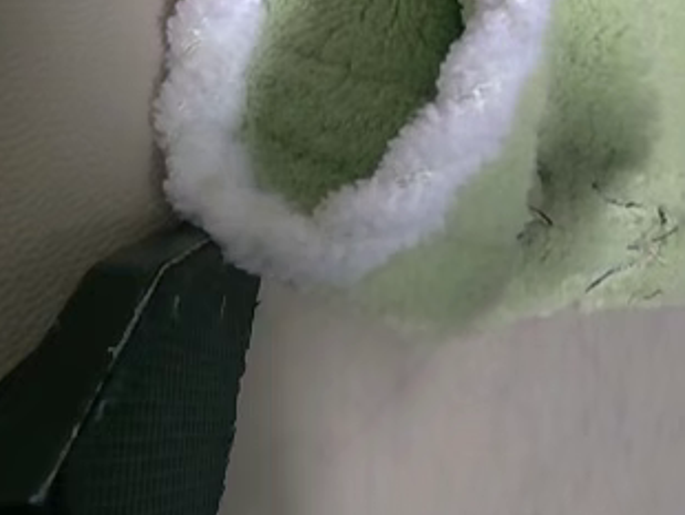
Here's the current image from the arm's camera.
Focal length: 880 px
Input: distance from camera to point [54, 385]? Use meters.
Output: 0.068 m.
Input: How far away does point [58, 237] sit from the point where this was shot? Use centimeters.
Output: 8.6 cm.
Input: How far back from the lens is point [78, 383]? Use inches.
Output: 2.7 in.
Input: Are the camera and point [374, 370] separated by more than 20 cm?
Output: Nope.
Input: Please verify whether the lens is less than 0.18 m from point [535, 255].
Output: Yep.
